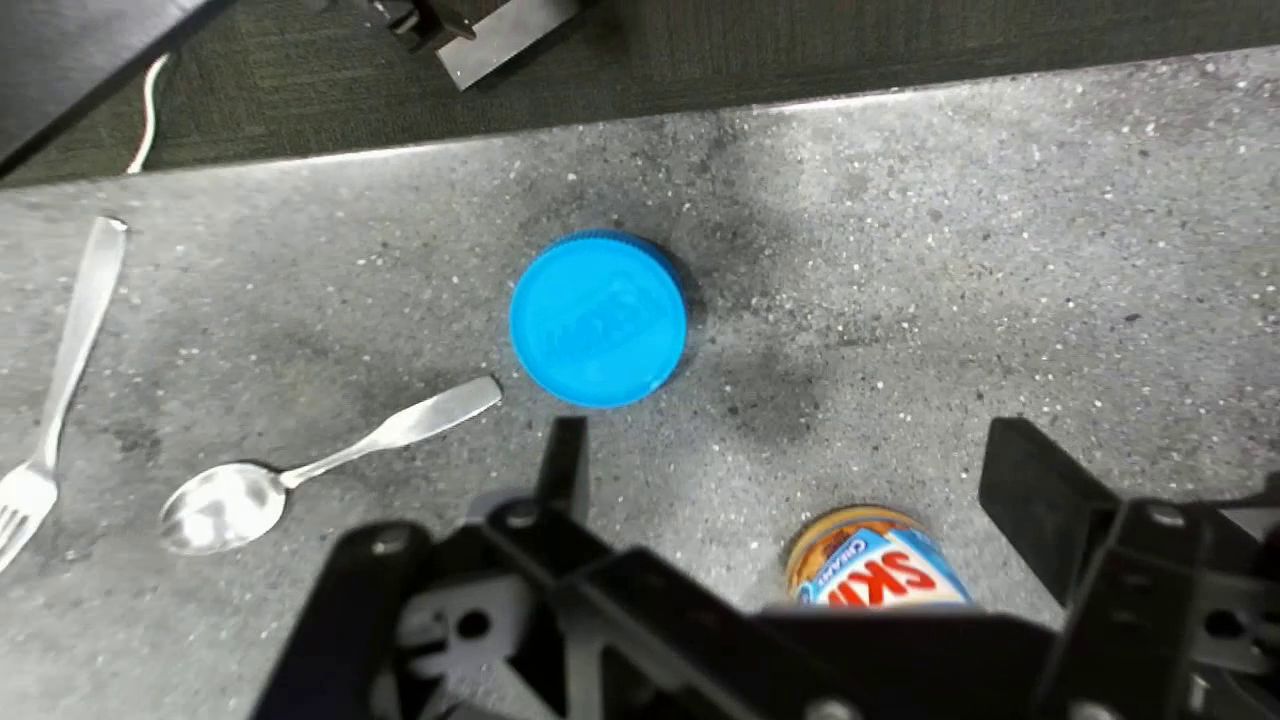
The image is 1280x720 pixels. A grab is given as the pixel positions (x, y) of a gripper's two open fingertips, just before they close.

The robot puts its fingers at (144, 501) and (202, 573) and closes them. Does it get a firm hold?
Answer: No

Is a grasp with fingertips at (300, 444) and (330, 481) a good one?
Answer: Yes

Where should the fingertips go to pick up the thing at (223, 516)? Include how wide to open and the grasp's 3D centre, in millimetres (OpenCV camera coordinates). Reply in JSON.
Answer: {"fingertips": [[317, 431], [347, 483]], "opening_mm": 28, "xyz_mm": [-143, 44, 336]}

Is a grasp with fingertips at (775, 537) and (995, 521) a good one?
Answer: No

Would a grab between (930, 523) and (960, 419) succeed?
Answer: No

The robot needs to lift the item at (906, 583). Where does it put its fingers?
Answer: [[772, 560], [987, 567]]

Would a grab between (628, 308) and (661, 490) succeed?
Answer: No

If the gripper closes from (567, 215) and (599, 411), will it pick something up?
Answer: Yes

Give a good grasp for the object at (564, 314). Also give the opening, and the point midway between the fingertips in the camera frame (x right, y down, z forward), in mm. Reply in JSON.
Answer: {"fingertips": [[497, 282], [702, 348]], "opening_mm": 90, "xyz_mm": [-19, -19, 308]}

